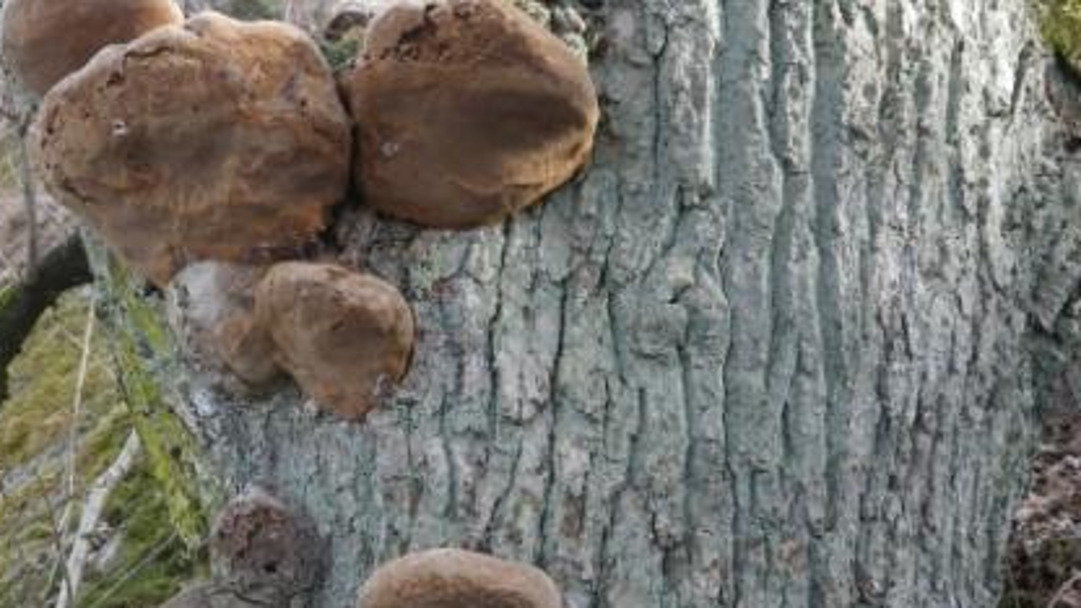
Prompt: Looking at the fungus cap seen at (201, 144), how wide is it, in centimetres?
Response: 15.6 cm

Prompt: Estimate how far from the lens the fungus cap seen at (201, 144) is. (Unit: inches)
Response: 31.8 in

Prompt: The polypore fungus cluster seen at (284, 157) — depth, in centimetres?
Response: 81.0 cm

